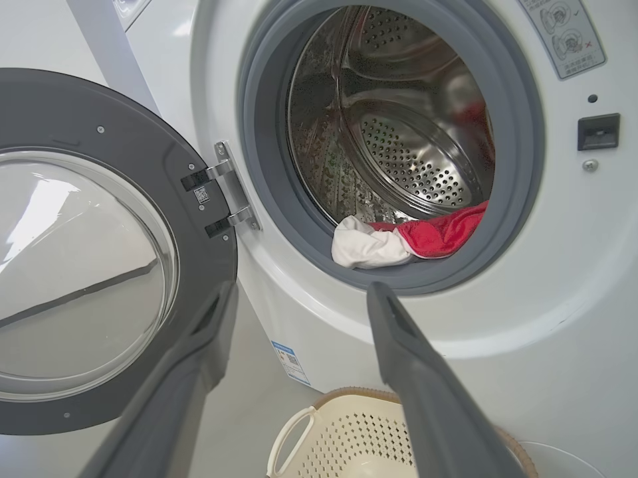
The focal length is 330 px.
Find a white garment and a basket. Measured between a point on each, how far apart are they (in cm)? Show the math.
White garment: at (367, 247), depth ≈ 41.3 cm
Basket: at (353, 445), depth ≈ 48.0 cm
Difference across the image ≈ 29.5 cm
Depth difference = 48.0 − 41.3 = 6.7 cm
Straight-line distance = √(difference across the image² + depth difference²) = √(29.5² + 6.7²) = 30.3 cm
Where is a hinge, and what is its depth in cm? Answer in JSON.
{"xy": [222, 170], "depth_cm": 44.5}
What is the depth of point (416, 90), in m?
0.544
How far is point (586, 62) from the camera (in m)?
0.185
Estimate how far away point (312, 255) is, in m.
0.450
